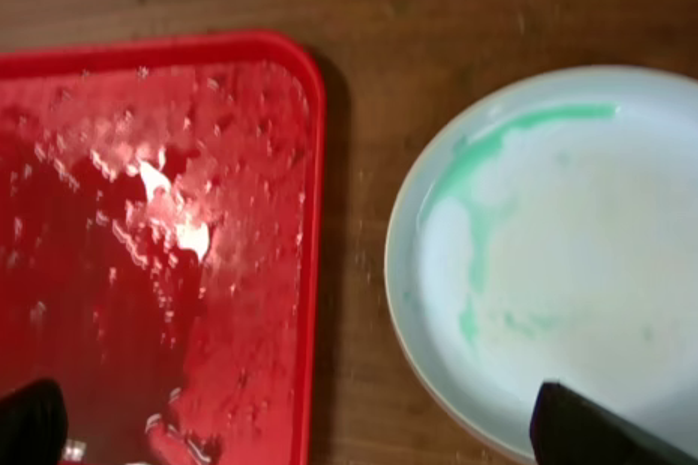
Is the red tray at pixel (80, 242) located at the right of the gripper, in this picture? no
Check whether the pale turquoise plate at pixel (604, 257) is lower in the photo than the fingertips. no
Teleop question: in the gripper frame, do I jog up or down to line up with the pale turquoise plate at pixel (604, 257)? down
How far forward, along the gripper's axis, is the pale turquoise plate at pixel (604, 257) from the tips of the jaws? 13.9 centimeters
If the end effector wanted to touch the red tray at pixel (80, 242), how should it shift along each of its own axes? 15.2 centimeters left, 7.9 centimeters down and 22.7 centimeters forward
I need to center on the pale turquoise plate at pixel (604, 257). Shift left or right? right
